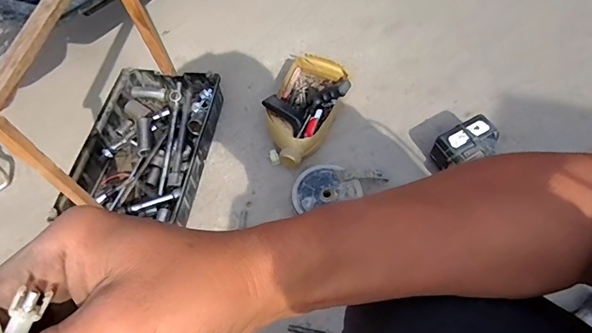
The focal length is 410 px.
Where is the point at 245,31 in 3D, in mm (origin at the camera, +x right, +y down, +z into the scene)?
(-128, -344, 1036)

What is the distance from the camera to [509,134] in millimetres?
838

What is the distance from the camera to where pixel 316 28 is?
1.038 m

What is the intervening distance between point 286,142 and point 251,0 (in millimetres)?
501

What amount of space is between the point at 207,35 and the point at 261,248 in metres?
0.946

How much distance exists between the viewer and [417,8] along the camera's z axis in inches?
40.91

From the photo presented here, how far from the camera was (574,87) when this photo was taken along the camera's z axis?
3.028ft

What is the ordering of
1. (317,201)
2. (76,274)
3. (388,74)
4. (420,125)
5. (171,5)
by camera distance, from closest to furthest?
1. (76,274)
2. (317,201)
3. (420,125)
4. (388,74)
5. (171,5)

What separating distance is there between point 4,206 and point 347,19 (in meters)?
0.877

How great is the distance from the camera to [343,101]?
0.911 meters

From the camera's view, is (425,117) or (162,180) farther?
(425,117)

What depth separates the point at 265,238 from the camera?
19.1cm

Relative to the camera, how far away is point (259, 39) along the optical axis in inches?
40.05

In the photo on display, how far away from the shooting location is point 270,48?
3.294ft

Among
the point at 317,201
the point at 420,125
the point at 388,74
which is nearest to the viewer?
the point at 317,201

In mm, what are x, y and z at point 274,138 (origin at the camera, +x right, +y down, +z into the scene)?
(-45, -57, 833)

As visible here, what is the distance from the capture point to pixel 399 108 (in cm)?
89.8

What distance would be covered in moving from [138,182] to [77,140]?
208mm

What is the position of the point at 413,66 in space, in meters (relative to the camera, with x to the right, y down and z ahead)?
(0.276, -0.233, 0.953)

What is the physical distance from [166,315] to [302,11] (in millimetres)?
1031

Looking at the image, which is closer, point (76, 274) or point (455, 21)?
point (76, 274)

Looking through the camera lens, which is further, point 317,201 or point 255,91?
point 255,91

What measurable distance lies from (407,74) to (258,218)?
0.483 meters
